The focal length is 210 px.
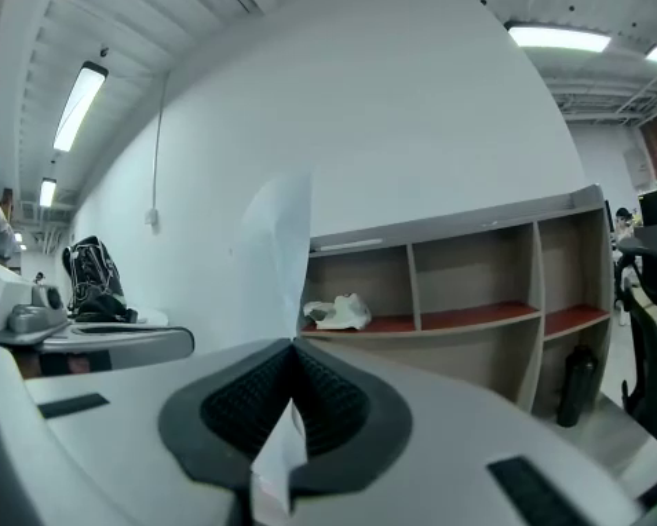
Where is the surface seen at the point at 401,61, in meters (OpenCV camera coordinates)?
(0.297, -0.716, 0.550)

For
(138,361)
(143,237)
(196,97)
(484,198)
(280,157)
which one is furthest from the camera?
(143,237)

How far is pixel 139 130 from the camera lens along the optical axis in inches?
43.46

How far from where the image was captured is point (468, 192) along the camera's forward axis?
54.6 cm

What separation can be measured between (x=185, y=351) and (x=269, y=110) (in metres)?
0.94

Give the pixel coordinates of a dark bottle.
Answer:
(569, 387)

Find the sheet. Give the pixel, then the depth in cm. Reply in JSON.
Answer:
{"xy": [280, 233], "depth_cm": 13.3}

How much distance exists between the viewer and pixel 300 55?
0.66m

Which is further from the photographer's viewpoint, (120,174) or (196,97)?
(120,174)

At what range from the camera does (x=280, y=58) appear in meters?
0.69

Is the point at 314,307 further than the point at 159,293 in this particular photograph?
No

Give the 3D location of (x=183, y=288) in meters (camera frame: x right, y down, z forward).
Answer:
(-0.766, 0.155, 0.958)

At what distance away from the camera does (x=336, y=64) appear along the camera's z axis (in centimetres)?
62.0

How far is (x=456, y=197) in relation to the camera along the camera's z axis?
55.8cm

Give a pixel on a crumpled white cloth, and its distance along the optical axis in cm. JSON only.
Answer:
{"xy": [340, 311], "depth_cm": 54.6}

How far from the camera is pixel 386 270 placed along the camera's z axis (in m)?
0.63

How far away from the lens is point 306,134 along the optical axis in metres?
0.69

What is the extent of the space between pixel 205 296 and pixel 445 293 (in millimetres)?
984

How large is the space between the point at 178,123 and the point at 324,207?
3.844 ft

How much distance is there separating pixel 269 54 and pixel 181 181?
0.83 meters
